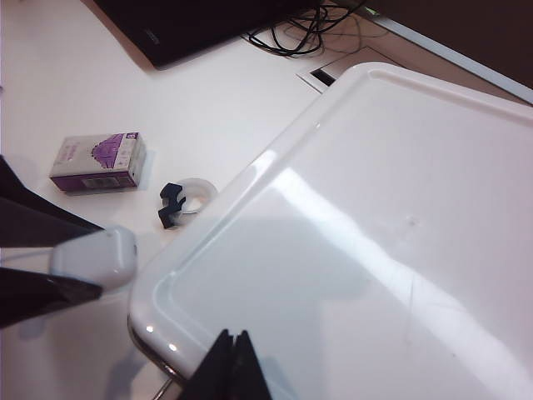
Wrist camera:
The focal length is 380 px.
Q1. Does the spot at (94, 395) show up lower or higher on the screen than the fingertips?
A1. lower

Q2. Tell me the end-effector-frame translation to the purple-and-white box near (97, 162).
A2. left by 15.8 centimeters, down by 7.4 centimeters, forward by 25.4 centimeters

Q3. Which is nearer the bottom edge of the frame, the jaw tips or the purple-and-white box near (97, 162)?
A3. the jaw tips

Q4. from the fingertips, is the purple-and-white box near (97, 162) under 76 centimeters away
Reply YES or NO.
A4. YES

